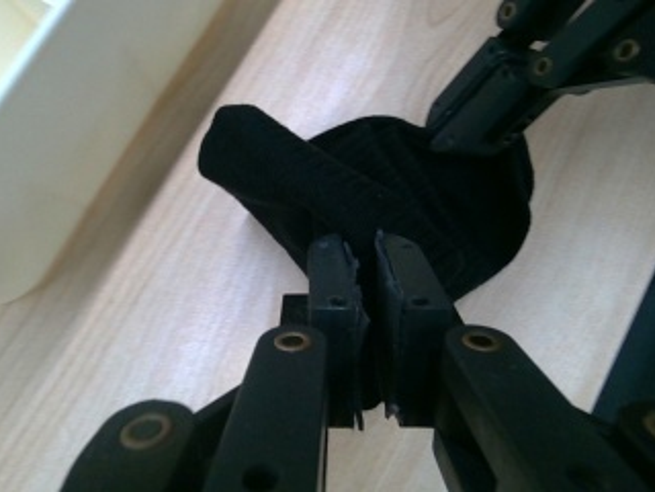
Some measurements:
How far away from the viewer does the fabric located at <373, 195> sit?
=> 0.112 m
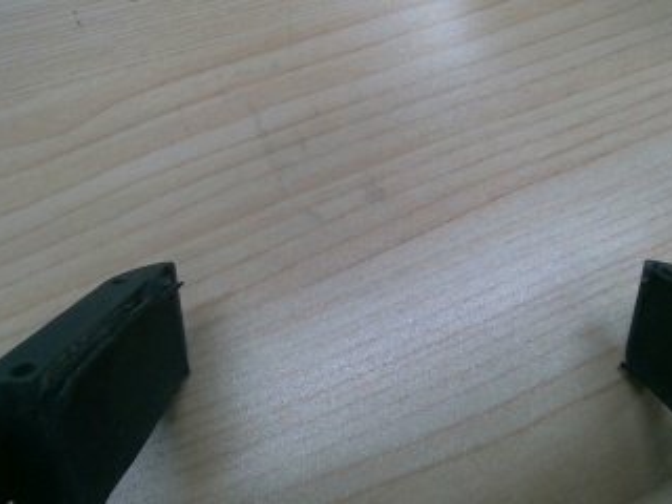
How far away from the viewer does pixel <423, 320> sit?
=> 0.099 m
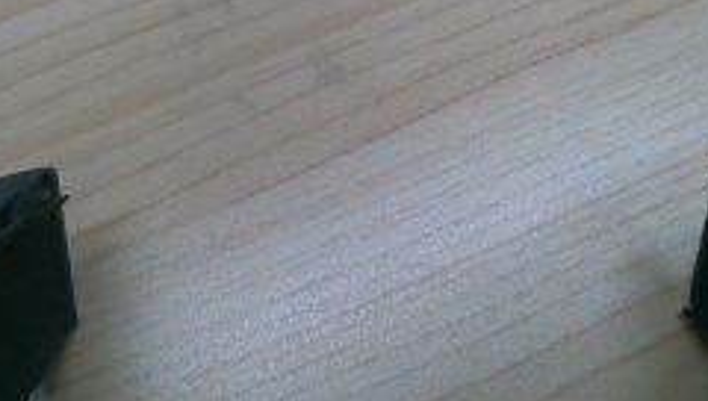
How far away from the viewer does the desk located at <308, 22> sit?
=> 0.117 m
